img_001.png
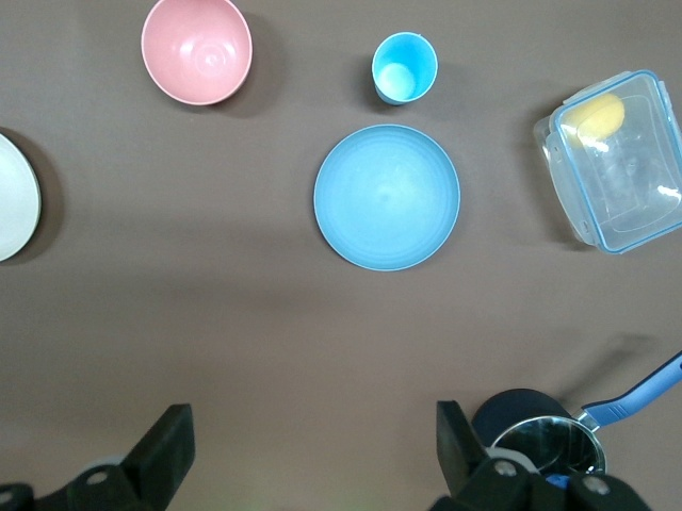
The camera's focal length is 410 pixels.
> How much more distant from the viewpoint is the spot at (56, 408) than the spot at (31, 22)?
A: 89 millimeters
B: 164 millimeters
A
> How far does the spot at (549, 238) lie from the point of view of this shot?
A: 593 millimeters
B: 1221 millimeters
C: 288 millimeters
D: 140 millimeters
A
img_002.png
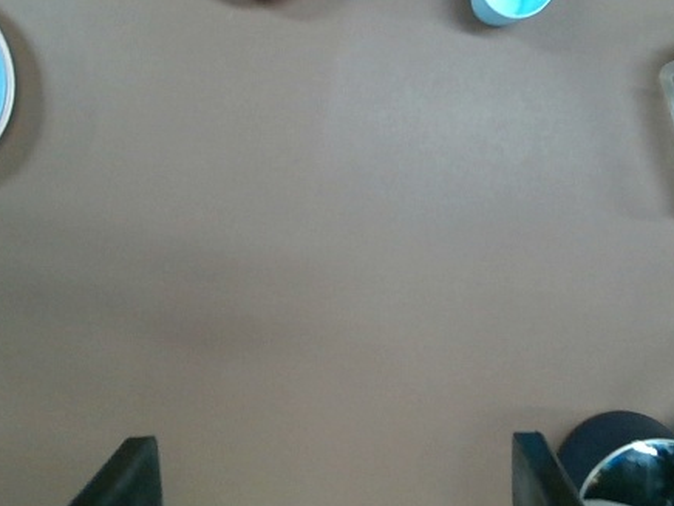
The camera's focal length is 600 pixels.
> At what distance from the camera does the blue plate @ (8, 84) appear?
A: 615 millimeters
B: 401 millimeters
A
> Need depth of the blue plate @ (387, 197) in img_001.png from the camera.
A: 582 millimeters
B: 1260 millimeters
A
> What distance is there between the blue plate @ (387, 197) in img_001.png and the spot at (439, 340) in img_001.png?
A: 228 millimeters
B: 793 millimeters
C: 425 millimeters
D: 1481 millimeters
A
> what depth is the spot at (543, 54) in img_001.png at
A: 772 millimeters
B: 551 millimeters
B
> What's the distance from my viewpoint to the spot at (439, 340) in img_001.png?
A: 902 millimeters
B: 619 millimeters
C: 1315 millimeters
B
